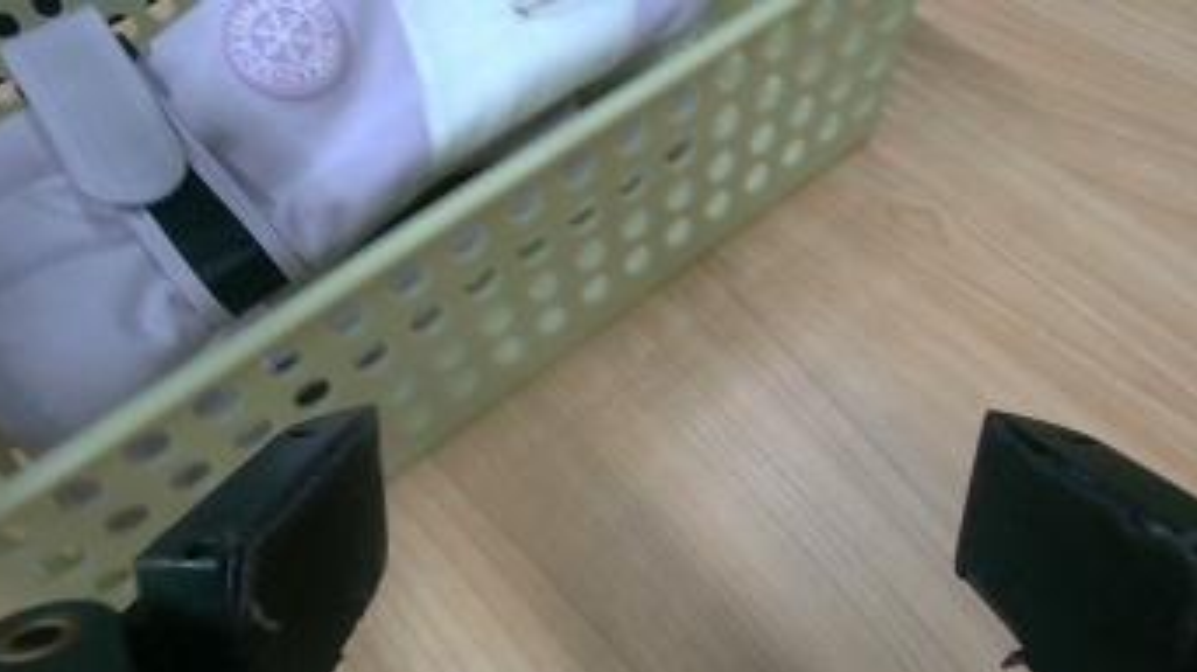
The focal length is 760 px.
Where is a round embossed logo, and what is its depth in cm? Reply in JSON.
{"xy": [271, 47], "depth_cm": 19.2}
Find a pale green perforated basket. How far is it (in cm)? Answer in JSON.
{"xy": [470, 295], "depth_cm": 17.5}
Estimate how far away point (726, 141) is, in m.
0.195
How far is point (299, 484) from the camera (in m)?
0.066
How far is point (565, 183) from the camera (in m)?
0.165
